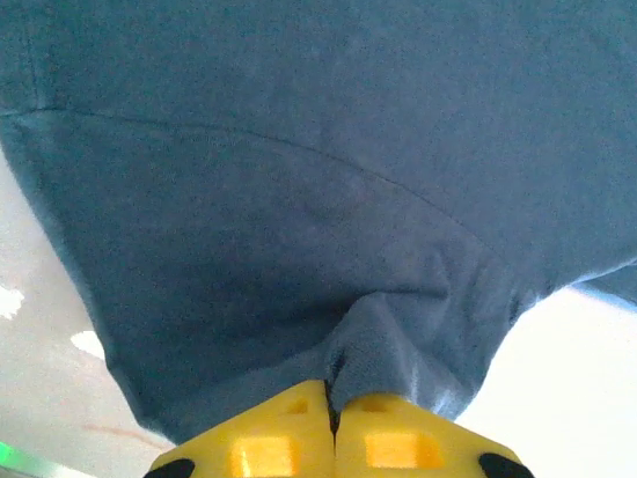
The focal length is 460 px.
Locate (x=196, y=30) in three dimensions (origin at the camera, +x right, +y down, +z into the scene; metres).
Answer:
(-0.038, -0.064, 0.140)

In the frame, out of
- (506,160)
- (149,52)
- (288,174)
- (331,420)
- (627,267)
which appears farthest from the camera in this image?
(627,267)

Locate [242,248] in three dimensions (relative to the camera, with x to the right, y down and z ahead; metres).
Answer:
(-0.026, 0.003, 0.156)

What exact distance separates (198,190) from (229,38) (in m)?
0.05

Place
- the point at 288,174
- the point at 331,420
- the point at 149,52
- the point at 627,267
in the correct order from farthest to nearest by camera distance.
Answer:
the point at 627,267
the point at 288,174
the point at 149,52
the point at 331,420

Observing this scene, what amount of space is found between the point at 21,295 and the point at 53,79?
6.6cm

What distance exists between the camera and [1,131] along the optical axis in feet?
0.42

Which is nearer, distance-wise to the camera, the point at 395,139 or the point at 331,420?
the point at 331,420

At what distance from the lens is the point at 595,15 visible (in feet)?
0.62

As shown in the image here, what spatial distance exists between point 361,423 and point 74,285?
11.0cm

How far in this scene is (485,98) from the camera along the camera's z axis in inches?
7.07

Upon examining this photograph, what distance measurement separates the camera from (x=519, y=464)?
0.199 feet

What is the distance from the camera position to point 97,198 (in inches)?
5.50

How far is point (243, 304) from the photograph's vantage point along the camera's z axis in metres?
0.16

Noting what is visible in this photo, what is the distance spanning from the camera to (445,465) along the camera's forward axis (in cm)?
6.1

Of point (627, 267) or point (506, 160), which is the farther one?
point (627, 267)

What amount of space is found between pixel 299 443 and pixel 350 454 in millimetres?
10

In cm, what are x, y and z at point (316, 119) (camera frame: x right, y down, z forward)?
(-0.1, -4.1, 15.8)

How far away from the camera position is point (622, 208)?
214 mm

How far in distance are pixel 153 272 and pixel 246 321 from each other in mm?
35

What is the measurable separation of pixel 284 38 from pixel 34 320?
0.12 m

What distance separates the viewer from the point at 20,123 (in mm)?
130
